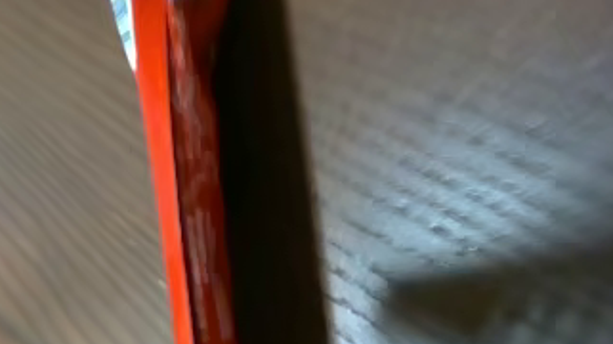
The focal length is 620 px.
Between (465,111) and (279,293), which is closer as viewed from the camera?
(465,111)

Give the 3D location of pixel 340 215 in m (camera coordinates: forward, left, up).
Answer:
(0.110, -0.005, -0.008)

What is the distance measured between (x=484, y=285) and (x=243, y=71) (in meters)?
0.06

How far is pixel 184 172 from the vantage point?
108mm

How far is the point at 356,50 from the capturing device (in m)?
0.10

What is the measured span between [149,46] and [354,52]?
0.03 meters

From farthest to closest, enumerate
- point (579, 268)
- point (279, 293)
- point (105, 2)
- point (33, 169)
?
point (33, 169) > point (105, 2) > point (279, 293) > point (579, 268)

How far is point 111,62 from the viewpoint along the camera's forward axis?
144mm

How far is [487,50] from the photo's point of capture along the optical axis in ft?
0.30

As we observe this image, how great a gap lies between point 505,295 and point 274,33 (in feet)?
0.19

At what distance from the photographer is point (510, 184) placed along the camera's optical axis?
0.09m

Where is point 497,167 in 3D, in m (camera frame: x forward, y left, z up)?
(0.093, -0.026, 0.000)

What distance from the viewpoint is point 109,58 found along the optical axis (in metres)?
0.14

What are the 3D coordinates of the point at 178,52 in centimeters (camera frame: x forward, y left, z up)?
(10.7, 2.2, 2.1)

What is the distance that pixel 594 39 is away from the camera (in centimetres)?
8.5

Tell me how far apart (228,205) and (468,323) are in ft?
0.17

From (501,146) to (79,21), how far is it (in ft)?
0.35

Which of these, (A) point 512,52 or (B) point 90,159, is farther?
(B) point 90,159

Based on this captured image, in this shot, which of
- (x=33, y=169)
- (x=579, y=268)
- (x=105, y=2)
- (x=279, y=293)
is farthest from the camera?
(x=33, y=169)

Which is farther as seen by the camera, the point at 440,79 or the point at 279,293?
the point at 279,293

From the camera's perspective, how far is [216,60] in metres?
0.12

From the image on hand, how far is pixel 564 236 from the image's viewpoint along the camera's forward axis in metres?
0.09
